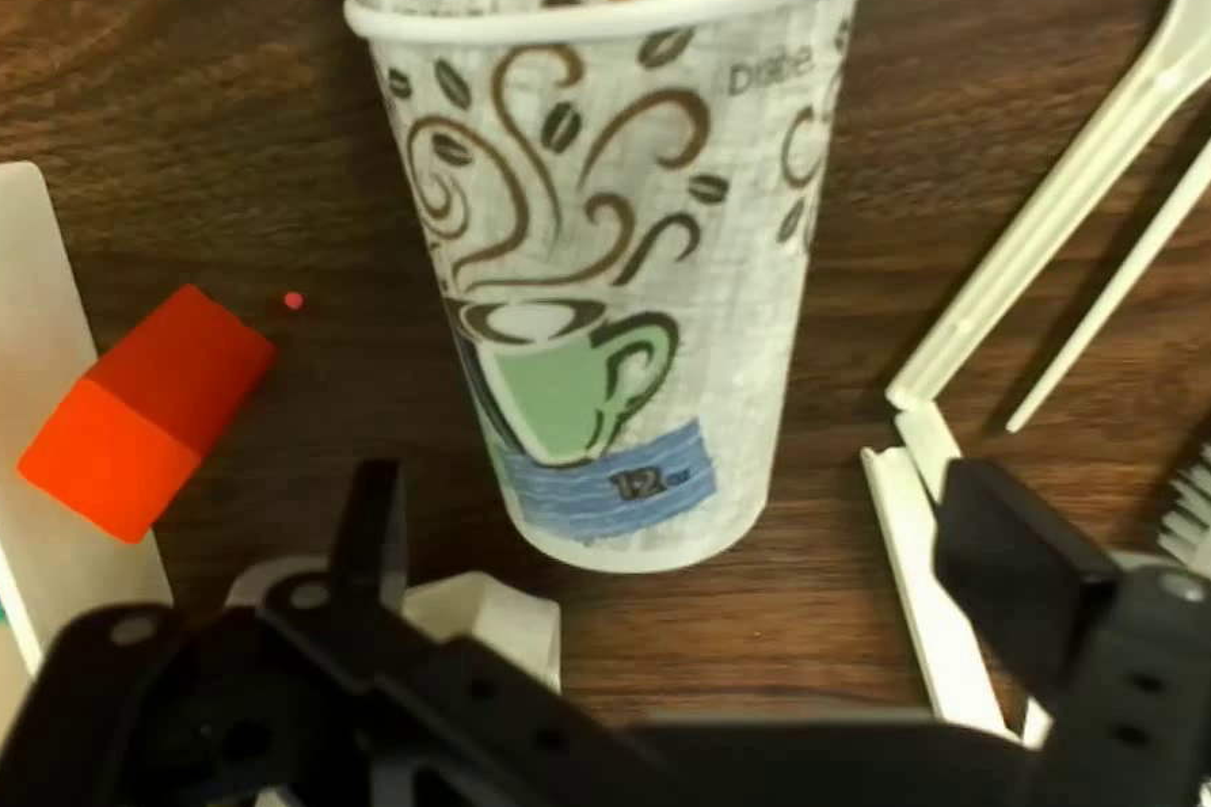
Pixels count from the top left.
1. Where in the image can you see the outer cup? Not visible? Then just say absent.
[620, 238]
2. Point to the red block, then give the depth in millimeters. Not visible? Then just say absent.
[151, 414], 198 mm
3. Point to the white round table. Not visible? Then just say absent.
absent
